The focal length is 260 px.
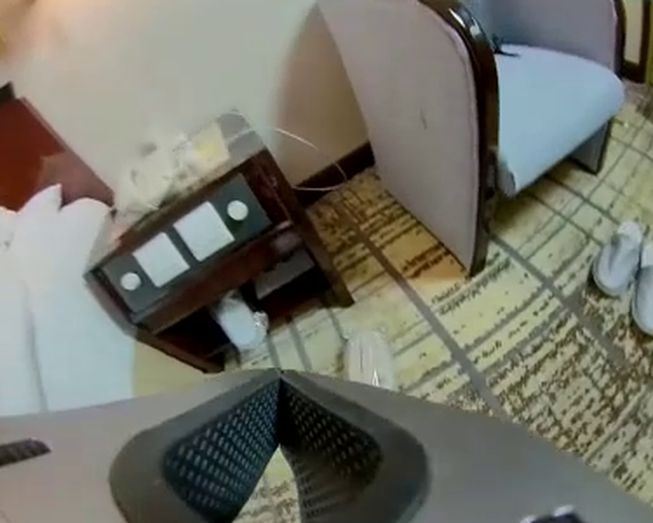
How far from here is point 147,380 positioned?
1.739 ft

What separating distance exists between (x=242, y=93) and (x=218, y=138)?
0.957ft

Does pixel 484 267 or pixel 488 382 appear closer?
pixel 488 382

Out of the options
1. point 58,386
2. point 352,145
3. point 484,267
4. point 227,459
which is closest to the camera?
point 227,459

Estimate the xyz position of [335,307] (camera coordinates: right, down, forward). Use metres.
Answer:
(0.027, 0.140, 0.803)

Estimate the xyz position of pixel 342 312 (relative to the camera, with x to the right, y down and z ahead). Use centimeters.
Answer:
(4.8, 15.2, 78.6)

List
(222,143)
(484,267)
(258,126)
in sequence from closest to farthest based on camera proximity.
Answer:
(222,143) < (484,267) < (258,126)

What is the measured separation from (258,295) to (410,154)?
0.58m

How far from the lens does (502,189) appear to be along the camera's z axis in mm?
492

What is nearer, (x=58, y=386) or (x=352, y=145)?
(x=58, y=386)

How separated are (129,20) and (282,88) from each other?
53.3 centimetres

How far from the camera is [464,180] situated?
502mm

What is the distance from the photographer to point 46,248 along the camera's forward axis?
1.406ft

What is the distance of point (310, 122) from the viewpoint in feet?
2.96

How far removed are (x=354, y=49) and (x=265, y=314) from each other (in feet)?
2.44

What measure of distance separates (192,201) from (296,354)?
1.701 ft

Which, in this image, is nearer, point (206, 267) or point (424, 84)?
point (424, 84)

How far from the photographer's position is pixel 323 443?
8.3 centimetres

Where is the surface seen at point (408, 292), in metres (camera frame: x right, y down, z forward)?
(0.234, 0.088, 0.757)

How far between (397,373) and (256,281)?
1.560 feet

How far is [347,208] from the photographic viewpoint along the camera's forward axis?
1035 millimetres

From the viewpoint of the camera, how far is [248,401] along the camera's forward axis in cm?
8.3

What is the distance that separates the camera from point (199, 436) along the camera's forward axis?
6.1 centimetres
